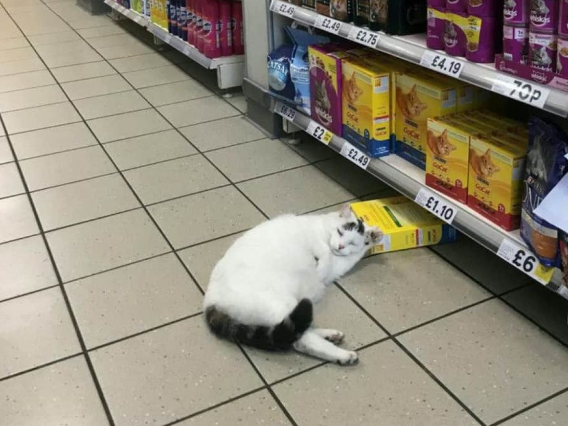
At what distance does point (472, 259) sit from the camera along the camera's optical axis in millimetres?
2437

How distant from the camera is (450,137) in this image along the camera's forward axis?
226 centimetres

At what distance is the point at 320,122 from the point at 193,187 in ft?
2.13

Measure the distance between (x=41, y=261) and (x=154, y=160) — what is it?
98 cm

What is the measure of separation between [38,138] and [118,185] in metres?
0.91

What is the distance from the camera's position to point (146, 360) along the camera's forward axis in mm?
2030

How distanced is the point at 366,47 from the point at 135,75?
230cm

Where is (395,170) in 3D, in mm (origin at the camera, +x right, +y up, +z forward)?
(425, 160, 2577)

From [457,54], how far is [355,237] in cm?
68

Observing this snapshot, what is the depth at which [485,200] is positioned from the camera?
7.11 feet

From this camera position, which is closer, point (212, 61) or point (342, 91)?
point (342, 91)

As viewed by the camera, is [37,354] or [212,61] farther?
[212,61]

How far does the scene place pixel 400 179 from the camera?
2.54 meters

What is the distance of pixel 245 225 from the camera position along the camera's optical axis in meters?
2.75

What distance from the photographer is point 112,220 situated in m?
2.85

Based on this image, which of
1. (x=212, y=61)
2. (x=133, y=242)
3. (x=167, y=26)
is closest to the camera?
(x=133, y=242)

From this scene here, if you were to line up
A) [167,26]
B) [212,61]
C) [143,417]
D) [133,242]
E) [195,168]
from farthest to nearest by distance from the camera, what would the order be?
[167,26]
[212,61]
[195,168]
[133,242]
[143,417]

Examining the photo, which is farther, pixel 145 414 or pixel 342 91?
pixel 342 91

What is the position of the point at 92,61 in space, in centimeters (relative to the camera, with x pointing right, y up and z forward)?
(-147, 117, 520)

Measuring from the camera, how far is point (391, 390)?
1860 mm

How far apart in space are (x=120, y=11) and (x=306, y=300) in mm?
4636

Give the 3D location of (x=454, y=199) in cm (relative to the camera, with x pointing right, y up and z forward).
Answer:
(58, 5, 231)

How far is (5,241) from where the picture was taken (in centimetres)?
275
